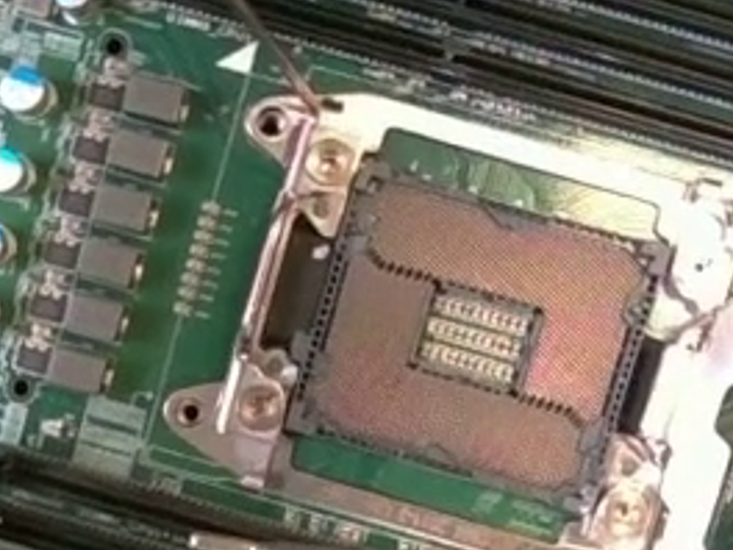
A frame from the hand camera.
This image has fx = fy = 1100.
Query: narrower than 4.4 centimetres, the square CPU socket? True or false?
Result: false
